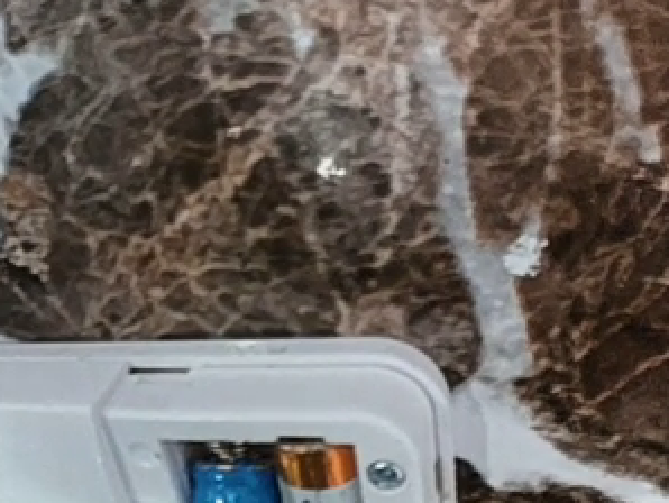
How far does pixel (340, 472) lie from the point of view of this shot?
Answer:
I'd estimate 8 cm.
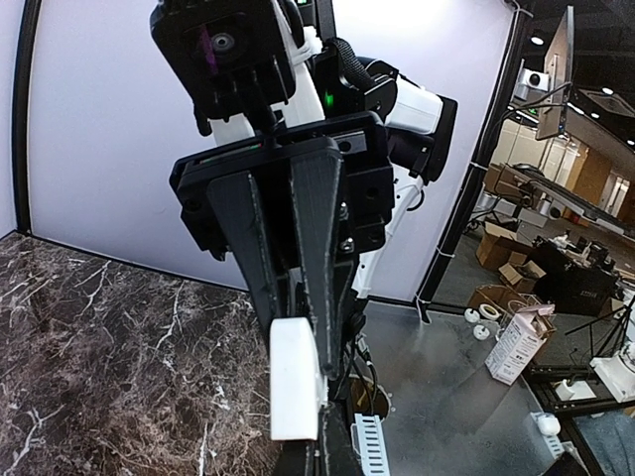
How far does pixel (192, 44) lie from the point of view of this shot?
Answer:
I'd estimate 8 cm.
